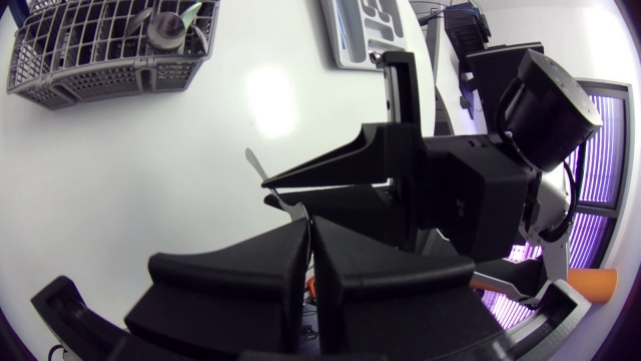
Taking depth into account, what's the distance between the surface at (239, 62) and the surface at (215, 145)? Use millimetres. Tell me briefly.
Best guess: 126 millimetres.
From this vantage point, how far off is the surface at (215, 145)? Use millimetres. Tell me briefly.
285 millimetres, roughly.
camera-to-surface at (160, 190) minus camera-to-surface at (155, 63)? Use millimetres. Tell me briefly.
105 millimetres more distance.
